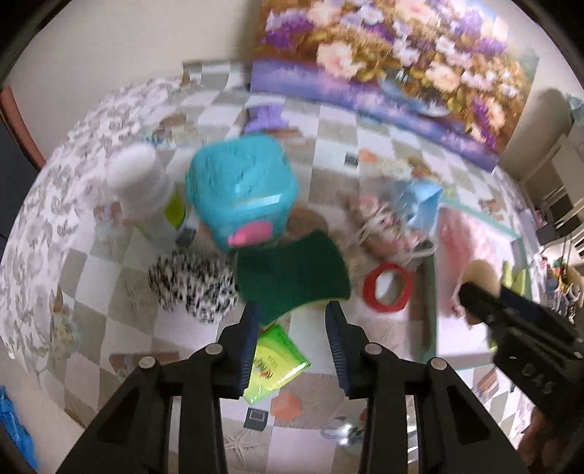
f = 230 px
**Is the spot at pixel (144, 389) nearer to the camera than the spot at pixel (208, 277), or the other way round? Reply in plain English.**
Should be the spot at pixel (144, 389).

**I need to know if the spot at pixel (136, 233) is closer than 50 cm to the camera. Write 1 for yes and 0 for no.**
1

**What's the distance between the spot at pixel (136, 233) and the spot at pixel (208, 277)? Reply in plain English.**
I'd say 12.4 cm.

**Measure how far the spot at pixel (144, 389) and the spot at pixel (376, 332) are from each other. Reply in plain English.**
~21.4 cm

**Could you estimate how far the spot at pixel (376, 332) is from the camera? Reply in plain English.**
It's roughly 21.0 cm from the lens.

